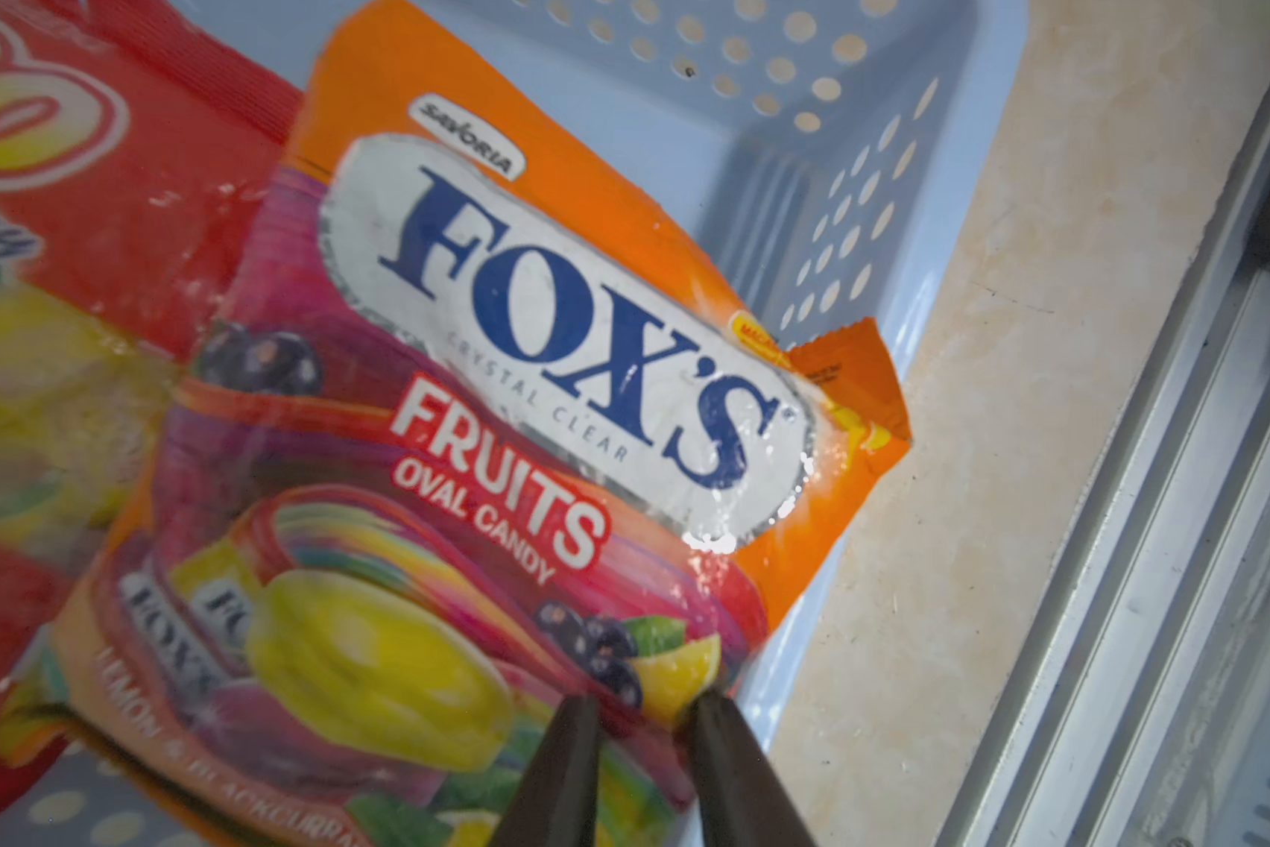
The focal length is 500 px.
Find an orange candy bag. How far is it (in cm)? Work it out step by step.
Pixel: (507, 482)
Edges: (207, 340), (739, 669)
Size in pixels = √((739 - 207)² + (669 - 340)²) = 626 px
Physical size ≈ 10.4 cm
Distance from the camera = focal length × physical size / size in pixels = 500 × 10.4 / 626 = 8.3 cm
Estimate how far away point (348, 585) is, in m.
0.084
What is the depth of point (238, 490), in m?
0.084
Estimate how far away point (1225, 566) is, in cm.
19.5
